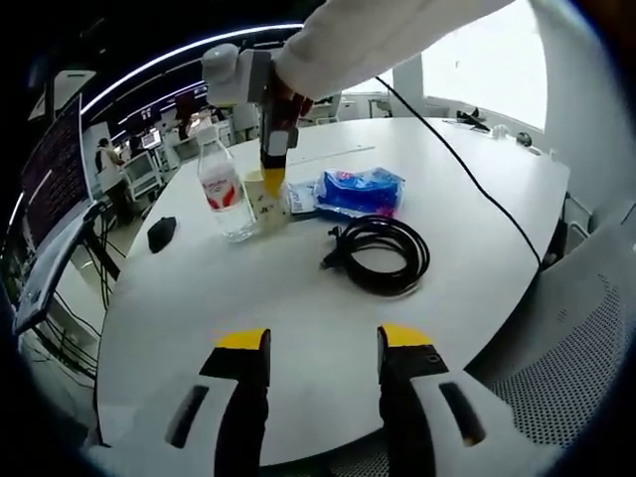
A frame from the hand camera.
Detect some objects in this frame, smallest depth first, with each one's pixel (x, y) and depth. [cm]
1. clear plastic bottle: [224, 191], 25.0 cm
2. coiled black cable: [373, 231], 27.2 cm
3. blue plastic packet: [378, 190], 30.5 cm
4. black computer mouse: [161, 234], 32.0 cm

